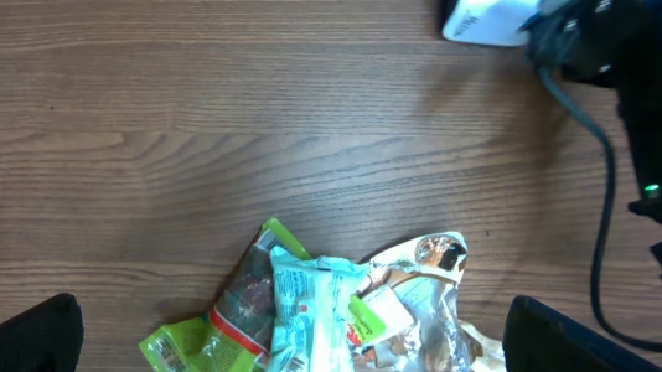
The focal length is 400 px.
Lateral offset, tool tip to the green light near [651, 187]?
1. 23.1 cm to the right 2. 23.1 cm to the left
1
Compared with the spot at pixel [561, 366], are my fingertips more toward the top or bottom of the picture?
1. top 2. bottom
1
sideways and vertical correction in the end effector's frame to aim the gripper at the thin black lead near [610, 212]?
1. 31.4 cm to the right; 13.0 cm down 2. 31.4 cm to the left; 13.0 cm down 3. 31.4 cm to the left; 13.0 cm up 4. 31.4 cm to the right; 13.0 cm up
1
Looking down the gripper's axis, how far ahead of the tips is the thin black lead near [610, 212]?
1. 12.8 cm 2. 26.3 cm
2
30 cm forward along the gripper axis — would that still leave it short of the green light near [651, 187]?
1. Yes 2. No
2
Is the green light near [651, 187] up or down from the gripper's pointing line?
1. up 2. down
2
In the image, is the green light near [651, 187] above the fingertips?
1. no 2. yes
2
